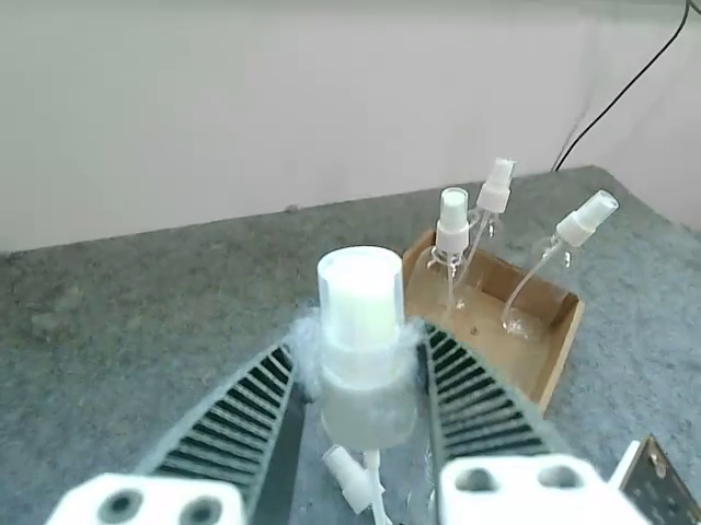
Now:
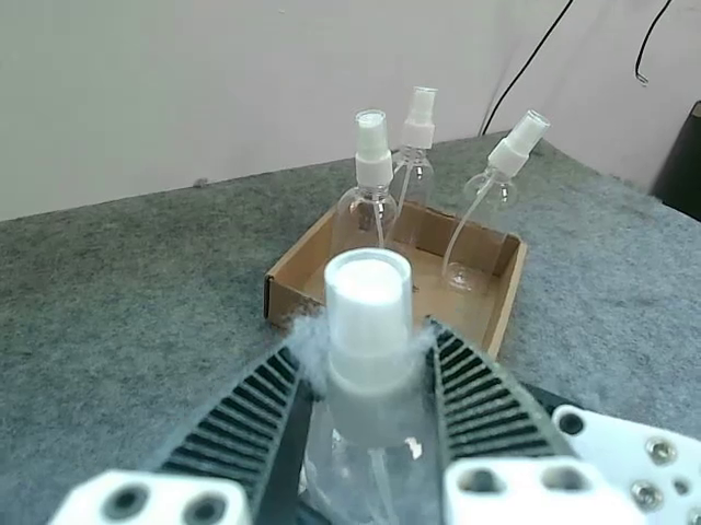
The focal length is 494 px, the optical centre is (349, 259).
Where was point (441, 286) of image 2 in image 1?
[500, 330]
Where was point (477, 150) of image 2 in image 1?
[547, 188]
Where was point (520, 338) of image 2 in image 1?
[569, 391]
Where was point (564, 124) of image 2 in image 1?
[642, 162]
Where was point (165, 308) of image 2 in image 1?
[261, 329]
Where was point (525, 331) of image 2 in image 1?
[574, 385]
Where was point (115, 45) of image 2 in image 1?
[237, 97]
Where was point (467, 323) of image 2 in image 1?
[520, 370]
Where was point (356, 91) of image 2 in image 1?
[438, 132]
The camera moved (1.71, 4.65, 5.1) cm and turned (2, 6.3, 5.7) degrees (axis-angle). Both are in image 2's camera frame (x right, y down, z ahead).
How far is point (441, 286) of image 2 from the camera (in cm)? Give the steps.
Same point in image 1: (500, 330)
Lens distortion: small
With the camera's turn undone = (500, 330) rotated by (-2, -6.3, -5.7) degrees = (450, 333)
Shift in y = 333 - 286 = 47 px
Pixels from centre = 333 - 259 = 74 px
Depth = (focal length * move down - pixels from centre * move ahead) / shift = (494 * 4.65 - 74 * 5.1) / 47 = (2297.1 - 377.4) / 47 = 1919.7 / 47 = 40.8 cm
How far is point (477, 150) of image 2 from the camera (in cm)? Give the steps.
Same point in image 1: (547, 188)
Lens distortion: small
With the camera's turn undone = (547, 188) rotated by (-2, -6.3, -5.7) degrees = (479, 192)
Shift in y = 192 - 150 = 42 px
Pixels from centre = 192 - 259 = -67 px
Depth = (focal length * move down - pixels from centre * move ahead) / shift = (494 * 4.65 - (-67) * 5.1) / 42 = (2297.1 - (-341.7)) / 42 = 2638.8 / 42 = 62.8 cm
